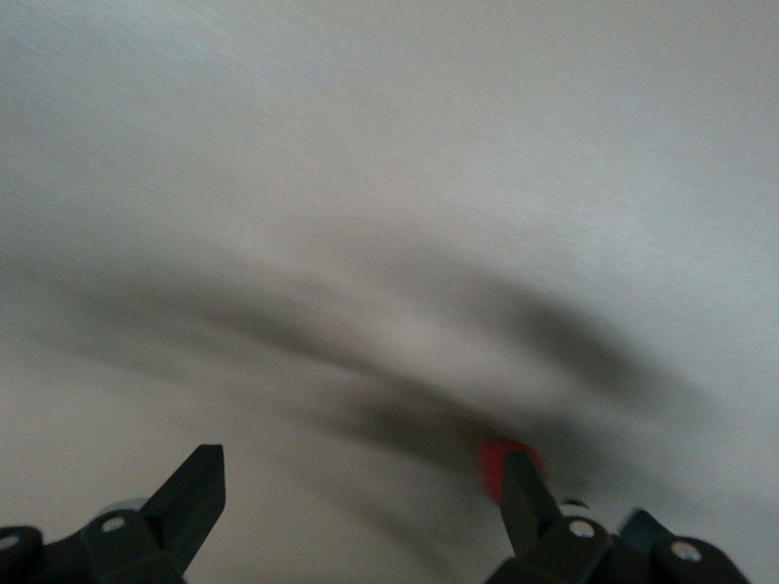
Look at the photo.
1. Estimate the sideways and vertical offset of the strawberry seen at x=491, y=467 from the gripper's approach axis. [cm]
right 6.0 centimetres, down 3.1 centimetres
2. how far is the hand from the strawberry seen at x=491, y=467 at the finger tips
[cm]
9.9 centimetres
